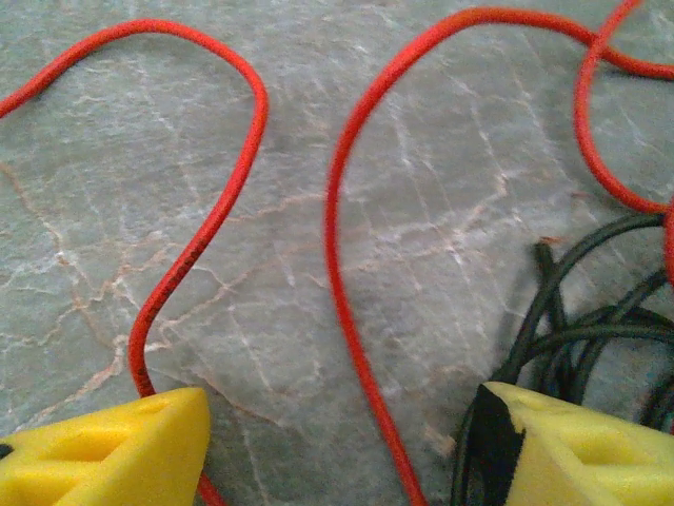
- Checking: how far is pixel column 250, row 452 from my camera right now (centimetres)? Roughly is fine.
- I'd say 10 cm.
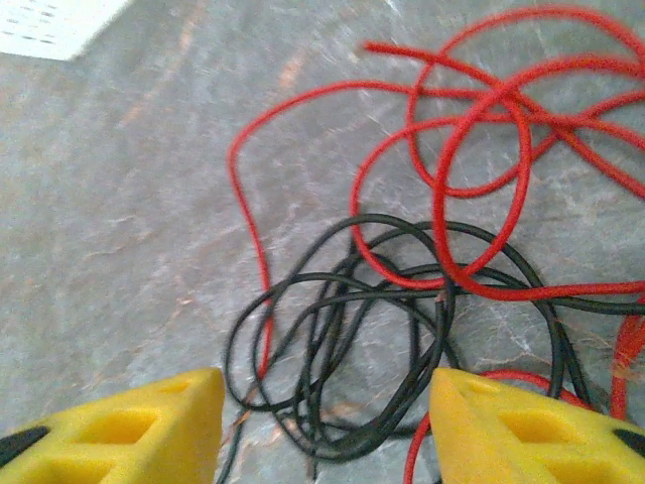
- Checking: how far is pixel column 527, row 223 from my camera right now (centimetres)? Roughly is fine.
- I'd say 13 cm.
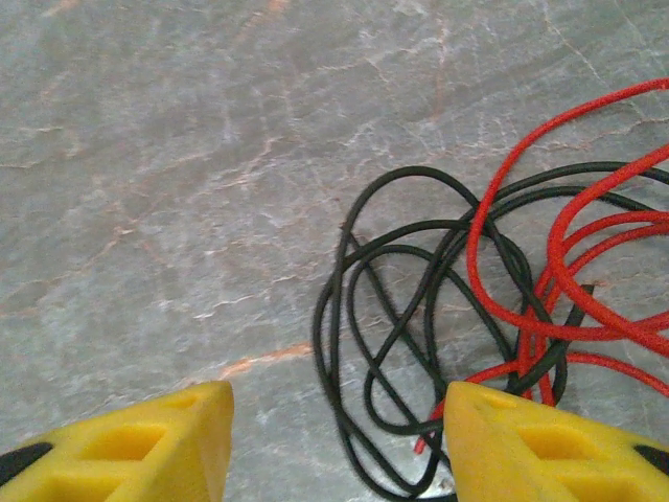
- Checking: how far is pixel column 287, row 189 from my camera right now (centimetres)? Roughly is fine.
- I'd say 19 cm.
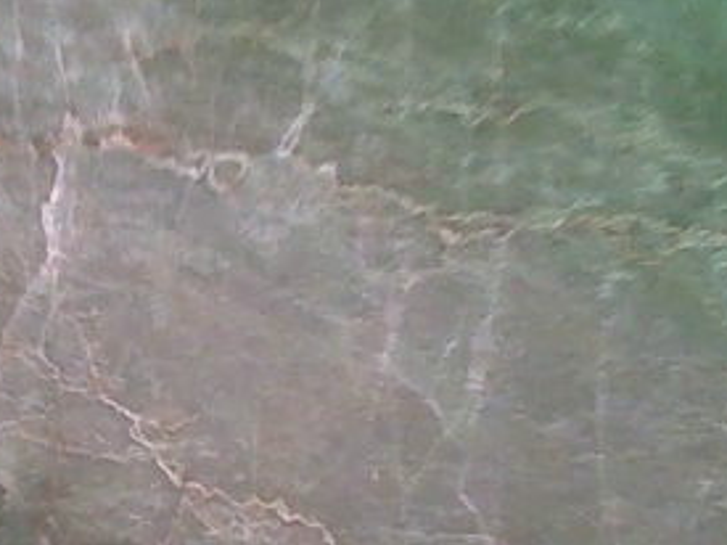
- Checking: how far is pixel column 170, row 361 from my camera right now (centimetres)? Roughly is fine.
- I'd say 14 cm.
